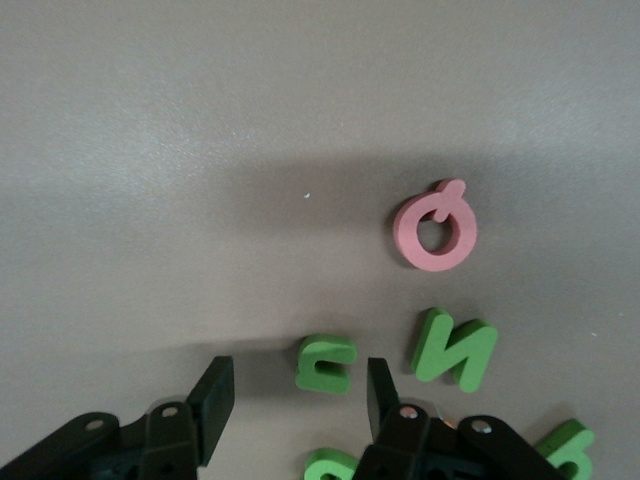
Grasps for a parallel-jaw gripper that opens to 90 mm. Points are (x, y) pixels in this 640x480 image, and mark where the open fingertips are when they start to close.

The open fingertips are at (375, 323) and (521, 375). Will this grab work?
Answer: Yes

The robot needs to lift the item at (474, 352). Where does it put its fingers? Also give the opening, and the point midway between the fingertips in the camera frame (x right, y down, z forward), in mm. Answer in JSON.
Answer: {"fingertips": [[395, 333], [504, 361]], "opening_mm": 53, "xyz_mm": [57, 47, 174]}

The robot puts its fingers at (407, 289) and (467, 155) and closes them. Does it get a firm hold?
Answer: Yes

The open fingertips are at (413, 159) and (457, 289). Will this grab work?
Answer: Yes

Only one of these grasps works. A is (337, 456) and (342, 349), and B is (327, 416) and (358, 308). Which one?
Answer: B

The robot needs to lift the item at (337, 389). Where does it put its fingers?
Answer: [[273, 352], [375, 368]]

